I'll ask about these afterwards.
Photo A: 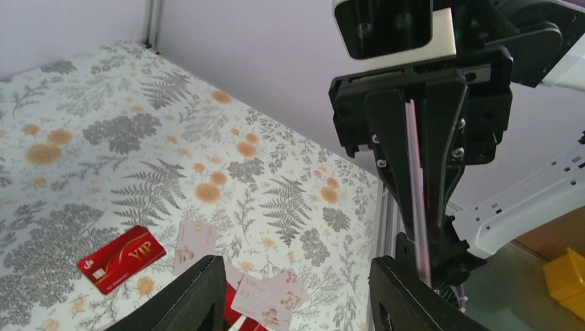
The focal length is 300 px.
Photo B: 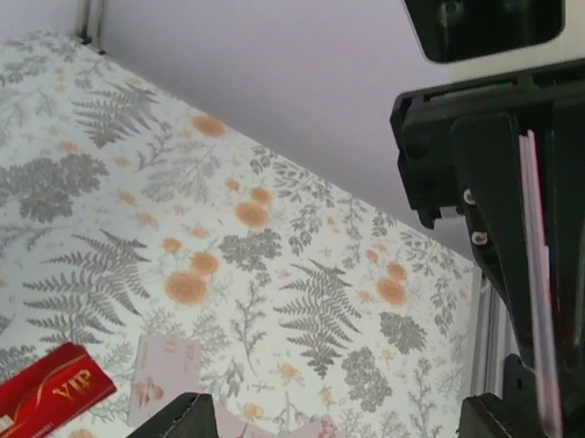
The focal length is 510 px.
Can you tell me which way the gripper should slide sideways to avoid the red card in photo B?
right
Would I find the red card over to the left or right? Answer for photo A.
left
